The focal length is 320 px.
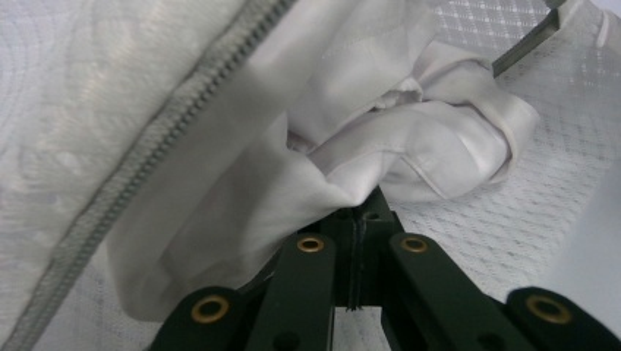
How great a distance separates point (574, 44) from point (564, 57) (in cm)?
1.1

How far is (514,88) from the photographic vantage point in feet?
0.597

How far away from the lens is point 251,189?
0.080 metres

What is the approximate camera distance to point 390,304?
7.3cm

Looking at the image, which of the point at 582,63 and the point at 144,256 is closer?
the point at 144,256

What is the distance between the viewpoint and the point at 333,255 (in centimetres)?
6.8

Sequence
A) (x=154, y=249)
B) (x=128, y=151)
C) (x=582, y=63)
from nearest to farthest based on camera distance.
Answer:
(x=128, y=151)
(x=154, y=249)
(x=582, y=63)

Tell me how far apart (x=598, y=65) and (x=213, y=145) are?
0.728ft

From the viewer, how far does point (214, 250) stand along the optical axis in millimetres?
86

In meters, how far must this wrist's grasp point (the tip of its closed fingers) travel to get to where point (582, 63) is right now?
0.175

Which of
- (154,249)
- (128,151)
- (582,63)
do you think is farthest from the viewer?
(582,63)

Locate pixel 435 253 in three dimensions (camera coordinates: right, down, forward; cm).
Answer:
(2.7, 1.7, 6.8)

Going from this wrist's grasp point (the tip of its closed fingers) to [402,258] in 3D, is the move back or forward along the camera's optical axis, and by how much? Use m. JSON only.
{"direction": "back", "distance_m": 0.047}

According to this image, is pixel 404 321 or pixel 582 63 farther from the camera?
pixel 582 63

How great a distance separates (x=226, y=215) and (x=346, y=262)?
0.033 metres

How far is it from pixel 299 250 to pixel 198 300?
0.022m

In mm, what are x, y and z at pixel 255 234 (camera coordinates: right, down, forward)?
(-15, 16, 84)

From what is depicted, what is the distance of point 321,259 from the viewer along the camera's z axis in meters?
0.066

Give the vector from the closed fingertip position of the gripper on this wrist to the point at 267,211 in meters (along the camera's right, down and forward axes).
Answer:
(-0.021, 0.002, -0.033)

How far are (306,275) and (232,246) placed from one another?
1.23 inches

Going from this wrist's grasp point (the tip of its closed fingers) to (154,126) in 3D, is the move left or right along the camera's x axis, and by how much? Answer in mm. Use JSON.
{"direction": "left", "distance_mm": 35}

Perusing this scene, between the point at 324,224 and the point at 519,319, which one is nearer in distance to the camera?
the point at 519,319

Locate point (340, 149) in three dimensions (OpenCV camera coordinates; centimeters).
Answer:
(0.8, -0.7, 9.0)

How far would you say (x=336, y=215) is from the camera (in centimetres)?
8.4

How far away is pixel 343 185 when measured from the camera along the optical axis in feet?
0.281

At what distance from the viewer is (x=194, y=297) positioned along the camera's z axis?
60 mm

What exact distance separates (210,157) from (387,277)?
4.8 cm
